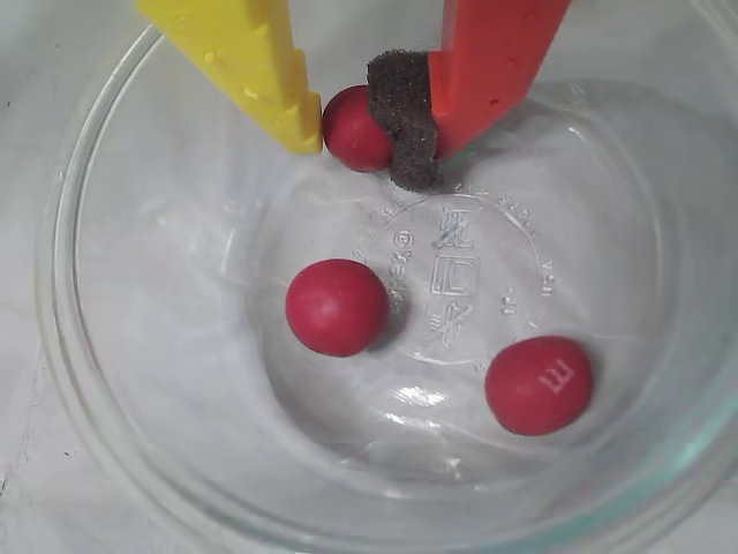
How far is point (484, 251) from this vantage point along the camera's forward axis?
104 mm

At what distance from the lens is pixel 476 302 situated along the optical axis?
10.3 centimetres

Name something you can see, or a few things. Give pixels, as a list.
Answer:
- clear glass dish (103, 381)
- dark red pill (351, 121)

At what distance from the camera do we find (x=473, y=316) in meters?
0.103

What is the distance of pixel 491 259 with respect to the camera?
4.06 inches

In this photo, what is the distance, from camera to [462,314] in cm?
10.3
